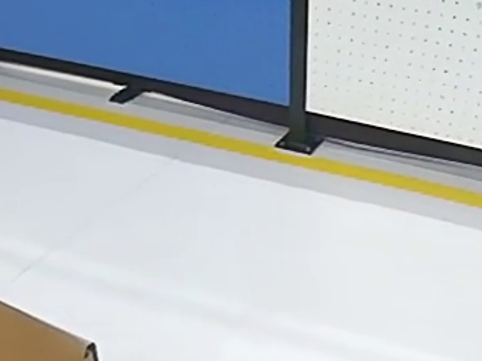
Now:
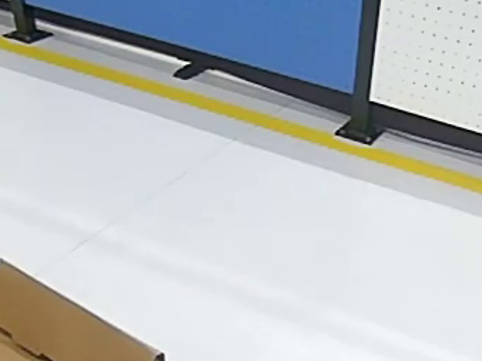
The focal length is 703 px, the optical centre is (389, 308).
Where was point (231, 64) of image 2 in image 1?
[167, 85]
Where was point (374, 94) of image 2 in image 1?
[310, 105]
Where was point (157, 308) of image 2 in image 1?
[95, 316]
